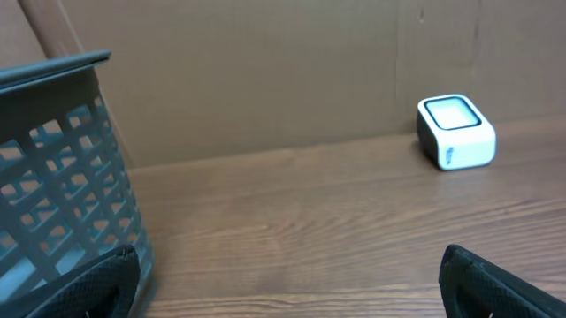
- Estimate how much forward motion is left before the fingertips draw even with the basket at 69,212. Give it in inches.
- 4.6 inches
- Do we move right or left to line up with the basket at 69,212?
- Left
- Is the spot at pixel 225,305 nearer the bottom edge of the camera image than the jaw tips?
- Yes
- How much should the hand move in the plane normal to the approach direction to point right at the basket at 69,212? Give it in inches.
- Left 6.8 inches / down 2.7 inches
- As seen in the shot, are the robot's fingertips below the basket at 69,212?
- Yes
